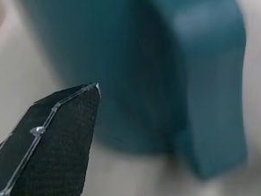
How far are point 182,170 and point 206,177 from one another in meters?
0.011

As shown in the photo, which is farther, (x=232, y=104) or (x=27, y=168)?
(x=232, y=104)

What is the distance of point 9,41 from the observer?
8.95 inches

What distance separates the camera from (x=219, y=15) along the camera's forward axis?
0.077m

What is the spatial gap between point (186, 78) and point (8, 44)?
169 millimetres

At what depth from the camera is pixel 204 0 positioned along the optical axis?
0.078 m

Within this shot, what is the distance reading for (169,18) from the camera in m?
0.078

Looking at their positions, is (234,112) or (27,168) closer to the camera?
(27,168)

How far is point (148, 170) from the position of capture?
0.443ft

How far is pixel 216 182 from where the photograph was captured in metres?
0.124

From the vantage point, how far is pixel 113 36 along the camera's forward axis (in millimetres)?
101

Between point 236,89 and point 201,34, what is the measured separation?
2.4 centimetres

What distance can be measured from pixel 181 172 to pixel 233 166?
0.064ft

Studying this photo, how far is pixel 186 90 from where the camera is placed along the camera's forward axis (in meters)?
0.088

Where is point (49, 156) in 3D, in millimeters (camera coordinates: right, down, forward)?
(-16, 11, 73)

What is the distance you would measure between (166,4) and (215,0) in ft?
0.037

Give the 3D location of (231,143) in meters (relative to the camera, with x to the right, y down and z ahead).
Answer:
(0.033, 0.015, 0.112)

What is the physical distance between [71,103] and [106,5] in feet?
0.095

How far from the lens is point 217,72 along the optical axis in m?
0.085

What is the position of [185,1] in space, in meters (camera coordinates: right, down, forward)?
(0.013, -0.022, 0.078)
